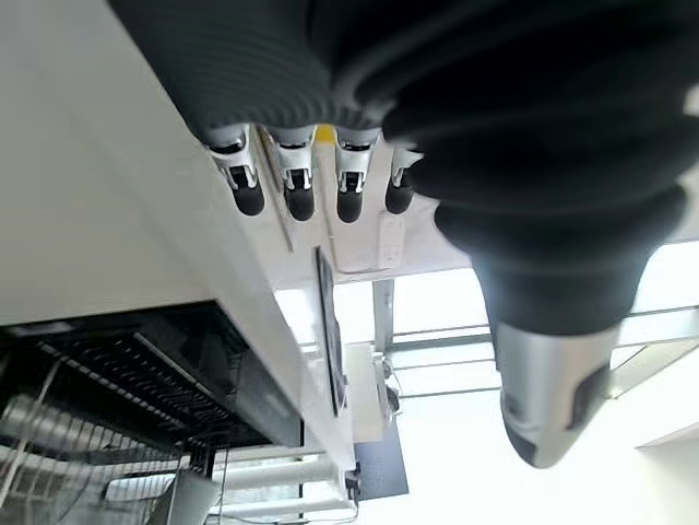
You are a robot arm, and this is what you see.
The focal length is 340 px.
[request] Where along the depth axis is point (x=55, y=304), counting from the camera?
a: 137 millimetres b: 301 millimetres
[reply] b: 301 millimetres
[request] is point (x=146, y=374) behind point (x=199, y=89) depth-wise
a: Yes b: No
[reply] a: Yes
[request] what depth is point (x=46, y=354) at
a: 1061 millimetres b: 371 millimetres c: 627 millimetres
[reply] b: 371 millimetres
[request] So how far away from us is point (x=377, y=101) in this picture?
a: 35 millimetres b: 62 millimetres
[reply] b: 62 millimetres
